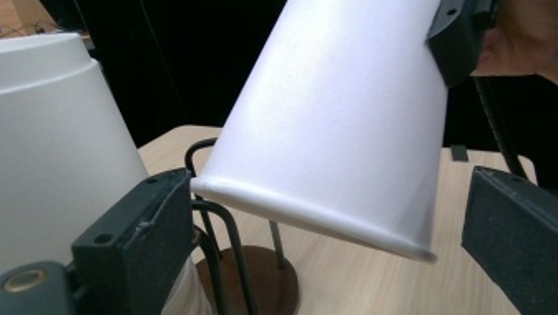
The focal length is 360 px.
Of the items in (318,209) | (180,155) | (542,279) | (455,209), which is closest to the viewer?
(542,279)

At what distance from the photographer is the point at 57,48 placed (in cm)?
11.7

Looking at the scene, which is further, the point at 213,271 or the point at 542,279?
the point at 213,271

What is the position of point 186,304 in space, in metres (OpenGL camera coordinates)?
(-0.042, -0.068, -0.166)

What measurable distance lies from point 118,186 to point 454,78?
12.6cm

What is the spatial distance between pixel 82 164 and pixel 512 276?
0.127 m

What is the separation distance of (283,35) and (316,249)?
0.890ft

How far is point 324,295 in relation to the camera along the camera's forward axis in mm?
302

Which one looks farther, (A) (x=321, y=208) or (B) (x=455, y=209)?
(B) (x=455, y=209)

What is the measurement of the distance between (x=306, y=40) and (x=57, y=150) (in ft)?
0.284

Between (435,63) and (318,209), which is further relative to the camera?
(435,63)

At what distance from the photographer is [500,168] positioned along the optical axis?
0.450 m

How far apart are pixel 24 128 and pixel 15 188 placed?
0.019 meters

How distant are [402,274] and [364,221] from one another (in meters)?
0.246

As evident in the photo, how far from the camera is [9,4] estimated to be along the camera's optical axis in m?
3.139

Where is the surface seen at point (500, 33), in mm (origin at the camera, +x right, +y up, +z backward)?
(127, 71, -202)

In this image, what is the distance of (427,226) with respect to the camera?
111mm

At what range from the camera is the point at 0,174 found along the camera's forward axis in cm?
11.0

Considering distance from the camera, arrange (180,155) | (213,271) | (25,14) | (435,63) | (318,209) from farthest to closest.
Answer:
1. (25,14)
2. (180,155)
3. (213,271)
4. (435,63)
5. (318,209)

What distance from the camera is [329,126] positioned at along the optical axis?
10.4 cm

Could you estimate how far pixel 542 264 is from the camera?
0.061 meters

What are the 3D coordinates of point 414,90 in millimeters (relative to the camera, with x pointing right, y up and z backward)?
(43, 21, -112)

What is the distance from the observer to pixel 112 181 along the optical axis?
0.133 meters
